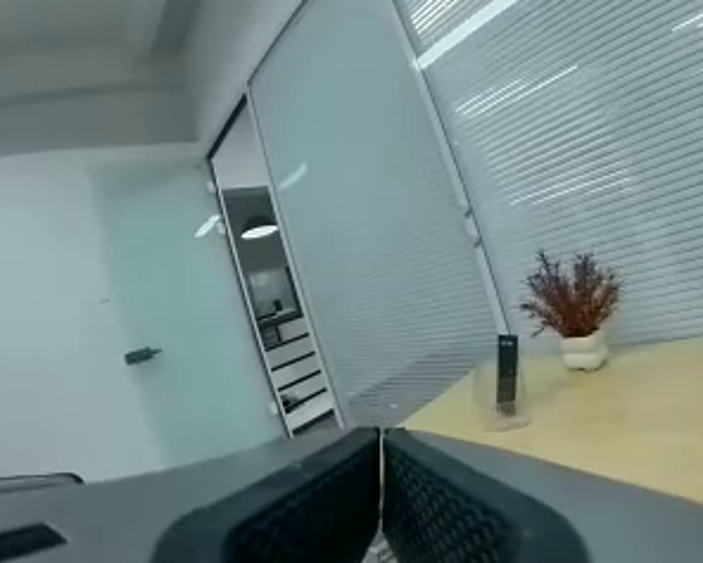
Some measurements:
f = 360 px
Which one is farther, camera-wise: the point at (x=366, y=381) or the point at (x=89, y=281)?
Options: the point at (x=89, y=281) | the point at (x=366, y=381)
the point at (x=89, y=281)
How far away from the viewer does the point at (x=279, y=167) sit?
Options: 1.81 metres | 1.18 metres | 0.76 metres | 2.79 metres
1.81 metres
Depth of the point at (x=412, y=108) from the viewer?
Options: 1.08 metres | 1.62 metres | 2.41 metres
1.08 metres
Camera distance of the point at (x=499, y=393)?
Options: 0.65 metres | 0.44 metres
0.65 metres
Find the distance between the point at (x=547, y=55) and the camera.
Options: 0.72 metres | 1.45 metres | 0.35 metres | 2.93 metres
0.72 metres
